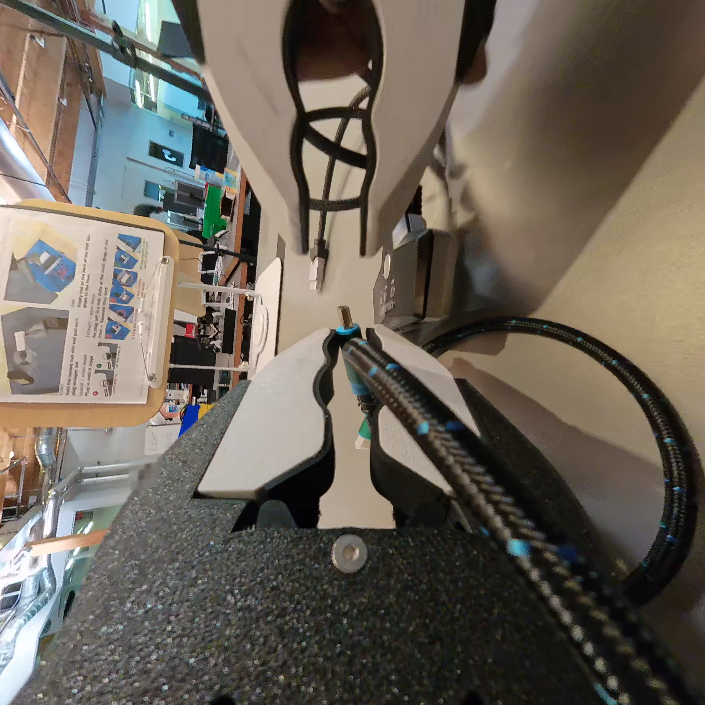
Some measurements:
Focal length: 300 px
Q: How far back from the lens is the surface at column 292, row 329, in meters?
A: 0.407
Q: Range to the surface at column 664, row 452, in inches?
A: 3.6
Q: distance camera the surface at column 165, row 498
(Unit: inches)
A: 2.4
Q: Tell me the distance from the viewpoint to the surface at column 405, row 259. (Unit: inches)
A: 5.9
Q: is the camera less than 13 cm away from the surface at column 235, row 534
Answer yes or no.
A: Yes.
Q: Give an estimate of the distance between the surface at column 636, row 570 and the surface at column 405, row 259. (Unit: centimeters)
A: 14.3
